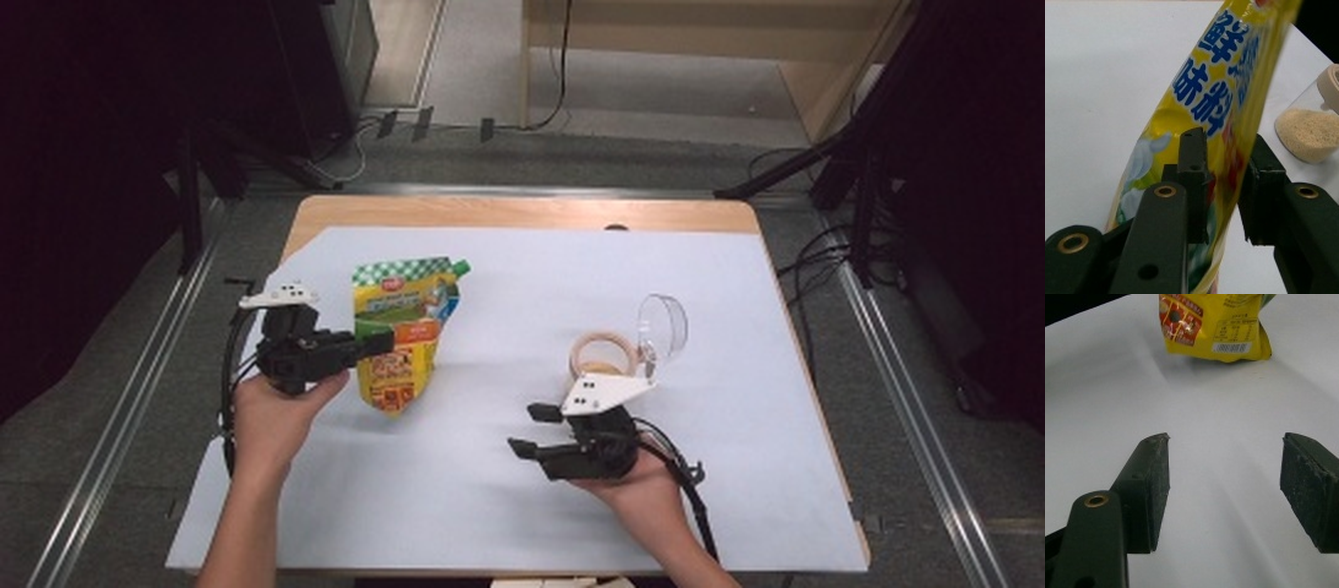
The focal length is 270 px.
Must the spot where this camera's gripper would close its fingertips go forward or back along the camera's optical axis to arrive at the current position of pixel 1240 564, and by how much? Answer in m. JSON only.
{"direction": "forward", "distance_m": 0.033}

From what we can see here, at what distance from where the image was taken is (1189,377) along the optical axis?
25.6 centimetres

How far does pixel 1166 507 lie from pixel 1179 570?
1.58 inches

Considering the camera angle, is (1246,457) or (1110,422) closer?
(1246,457)

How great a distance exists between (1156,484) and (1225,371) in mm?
186

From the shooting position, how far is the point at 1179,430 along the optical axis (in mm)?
217

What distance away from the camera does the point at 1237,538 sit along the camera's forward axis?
0.505 ft

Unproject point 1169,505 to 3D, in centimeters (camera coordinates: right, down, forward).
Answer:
(-1.5, 4.3, 17.8)

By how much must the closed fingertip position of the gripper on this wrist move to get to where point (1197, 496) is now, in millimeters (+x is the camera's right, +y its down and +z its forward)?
(-11, 31, 65)

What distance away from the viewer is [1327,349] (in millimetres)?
240

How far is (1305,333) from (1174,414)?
0.158 meters

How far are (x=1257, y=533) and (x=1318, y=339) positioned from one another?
0.199m

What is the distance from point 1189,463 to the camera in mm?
195

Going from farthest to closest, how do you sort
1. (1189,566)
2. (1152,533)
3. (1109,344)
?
(1109,344) > (1189,566) > (1152,533)

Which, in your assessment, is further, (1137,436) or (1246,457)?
(1137,436)

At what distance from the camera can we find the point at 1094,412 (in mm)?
254

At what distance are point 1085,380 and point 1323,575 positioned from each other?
273mm

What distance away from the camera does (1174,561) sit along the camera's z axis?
0.154 m

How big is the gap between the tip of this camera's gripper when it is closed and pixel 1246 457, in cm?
7.9

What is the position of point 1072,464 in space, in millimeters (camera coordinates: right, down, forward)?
(-96, 19, 219)

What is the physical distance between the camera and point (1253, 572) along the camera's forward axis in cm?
14.1

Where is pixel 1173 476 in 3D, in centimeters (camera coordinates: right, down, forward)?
(-1.3, 2.5, 19.2)

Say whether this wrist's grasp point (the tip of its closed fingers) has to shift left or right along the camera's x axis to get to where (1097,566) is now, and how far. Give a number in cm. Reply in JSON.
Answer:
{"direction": "left", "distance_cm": 3.2}

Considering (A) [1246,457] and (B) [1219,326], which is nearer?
(A) [1246,457]

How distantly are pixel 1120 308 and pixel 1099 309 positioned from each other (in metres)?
0.034

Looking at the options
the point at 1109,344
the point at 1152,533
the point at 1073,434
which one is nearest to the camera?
the point at 1152,533

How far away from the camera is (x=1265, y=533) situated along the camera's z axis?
0.499 ft
